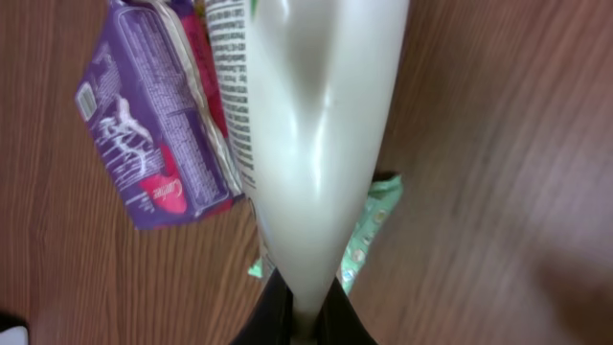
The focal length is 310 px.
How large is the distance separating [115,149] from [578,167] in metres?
0.322

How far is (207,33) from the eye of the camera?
0.194 m

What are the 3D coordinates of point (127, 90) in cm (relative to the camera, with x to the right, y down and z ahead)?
(-9.7, -4.5, 17.1)

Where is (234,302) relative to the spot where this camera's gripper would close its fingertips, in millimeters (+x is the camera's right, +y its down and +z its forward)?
(-68, 93, 207)

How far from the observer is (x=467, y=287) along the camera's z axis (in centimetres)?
25.6

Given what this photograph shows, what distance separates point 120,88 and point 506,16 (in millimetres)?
252

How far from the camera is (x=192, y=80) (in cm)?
17.4

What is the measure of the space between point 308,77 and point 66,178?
343mm

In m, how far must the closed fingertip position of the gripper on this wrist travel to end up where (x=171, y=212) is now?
0.124

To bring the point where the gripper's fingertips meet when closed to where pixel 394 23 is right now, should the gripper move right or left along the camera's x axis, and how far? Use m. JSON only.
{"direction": "right", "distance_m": 0.020}

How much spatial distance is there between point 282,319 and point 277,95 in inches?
1.84

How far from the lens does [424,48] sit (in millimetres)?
224

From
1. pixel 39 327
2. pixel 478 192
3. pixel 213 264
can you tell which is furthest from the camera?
pixel 39 327

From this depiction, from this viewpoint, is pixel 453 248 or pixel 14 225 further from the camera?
pixel 14 225

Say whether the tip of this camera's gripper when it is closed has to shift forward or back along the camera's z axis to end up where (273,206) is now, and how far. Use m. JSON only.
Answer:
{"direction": "back", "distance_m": 0.023}

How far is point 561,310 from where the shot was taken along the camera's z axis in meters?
0.246

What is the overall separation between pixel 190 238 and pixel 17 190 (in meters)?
0.199

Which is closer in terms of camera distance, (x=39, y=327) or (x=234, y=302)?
(x=234, y=302)

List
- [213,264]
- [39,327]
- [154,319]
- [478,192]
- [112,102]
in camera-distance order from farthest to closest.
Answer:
1. [39,327]
2. [154,319]
3. [213,264]
4. [478,192]
5. [112,102]

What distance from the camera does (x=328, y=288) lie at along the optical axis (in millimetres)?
73

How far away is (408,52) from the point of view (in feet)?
0.744

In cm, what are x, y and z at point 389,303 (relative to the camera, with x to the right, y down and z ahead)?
(7.5, 11.6, 27.2)

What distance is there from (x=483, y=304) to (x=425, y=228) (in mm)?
81

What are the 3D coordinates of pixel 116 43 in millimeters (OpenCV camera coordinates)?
(-102, -69, 167)

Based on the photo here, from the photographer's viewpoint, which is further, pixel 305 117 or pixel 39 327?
pixel 39 327

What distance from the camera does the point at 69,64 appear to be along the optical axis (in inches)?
11.06

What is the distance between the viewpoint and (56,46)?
0.917 feet
